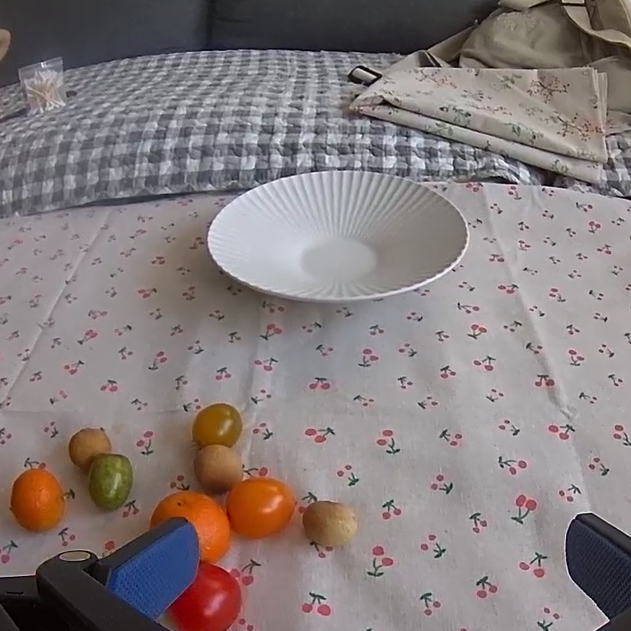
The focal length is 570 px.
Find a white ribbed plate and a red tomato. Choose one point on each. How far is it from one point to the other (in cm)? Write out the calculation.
White ribbed plate: at (339, 236), depth ≈ 50.6 cm
Red tomato: at (203, 612), depth ≈ 24.1 cm
Gap in the image plane ≈ 24.4 cm
Depth gap = 50.6 - 24.1 = 26.5 cm
Straight-line distance = √(gap in the image plane² + depth gap²) = √(24.4² + 26.5²) = 36.0 cm
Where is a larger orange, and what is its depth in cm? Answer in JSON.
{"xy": [195, 502], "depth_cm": 27.4}
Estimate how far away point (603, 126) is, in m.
0.616
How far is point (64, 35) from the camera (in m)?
0.849
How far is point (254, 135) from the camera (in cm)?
58.2
